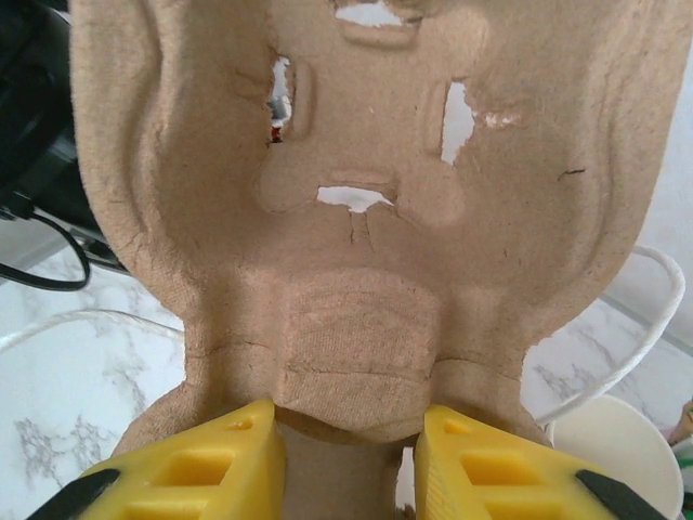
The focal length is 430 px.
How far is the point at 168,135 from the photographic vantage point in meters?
0.082

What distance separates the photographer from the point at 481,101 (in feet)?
0.327

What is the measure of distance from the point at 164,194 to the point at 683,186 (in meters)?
0.586

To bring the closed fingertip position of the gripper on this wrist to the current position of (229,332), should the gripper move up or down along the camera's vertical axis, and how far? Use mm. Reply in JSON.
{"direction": "up", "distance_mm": 20}

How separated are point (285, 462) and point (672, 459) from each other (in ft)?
1.043

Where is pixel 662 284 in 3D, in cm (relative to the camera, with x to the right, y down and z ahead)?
(42.6, 2.9, 57.2)

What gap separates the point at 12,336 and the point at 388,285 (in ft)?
1.764

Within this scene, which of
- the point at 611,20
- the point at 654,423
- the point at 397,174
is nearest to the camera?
the point at 611,20

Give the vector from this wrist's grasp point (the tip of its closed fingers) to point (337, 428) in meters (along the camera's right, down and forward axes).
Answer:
(-0.002, -0.002, -0.007)

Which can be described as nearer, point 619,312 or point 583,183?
point 583,183

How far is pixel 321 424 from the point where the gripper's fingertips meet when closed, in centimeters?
0.9

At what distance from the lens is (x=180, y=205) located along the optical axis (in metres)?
0.088

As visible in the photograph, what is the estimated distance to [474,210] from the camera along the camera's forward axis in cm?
10.4

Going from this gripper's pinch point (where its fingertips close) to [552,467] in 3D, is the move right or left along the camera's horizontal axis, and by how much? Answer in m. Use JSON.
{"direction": "right", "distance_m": 0.031}

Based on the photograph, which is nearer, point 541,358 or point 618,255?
point 618,255

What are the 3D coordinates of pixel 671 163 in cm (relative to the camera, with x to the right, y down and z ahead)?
(36.6, -11.3, 47.6)

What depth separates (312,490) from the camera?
93mm

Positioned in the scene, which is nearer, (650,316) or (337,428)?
(337,428)

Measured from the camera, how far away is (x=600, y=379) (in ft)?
1.736

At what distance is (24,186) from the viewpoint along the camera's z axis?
0.131 meters

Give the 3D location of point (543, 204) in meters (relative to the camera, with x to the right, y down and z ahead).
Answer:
(0.042, -0.013, 0.091)

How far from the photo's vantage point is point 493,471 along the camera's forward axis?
7.1 cm

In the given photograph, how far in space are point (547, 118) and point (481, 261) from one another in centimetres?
3.3

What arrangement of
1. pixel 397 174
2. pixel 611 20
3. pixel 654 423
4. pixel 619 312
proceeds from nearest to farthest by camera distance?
pixel 611 20 → pixel 397 174 → pixel 654 423 → pixel 619 312

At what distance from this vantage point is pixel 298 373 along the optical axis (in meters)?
0.086

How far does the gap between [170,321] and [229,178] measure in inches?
17.68

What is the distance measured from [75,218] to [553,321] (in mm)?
148
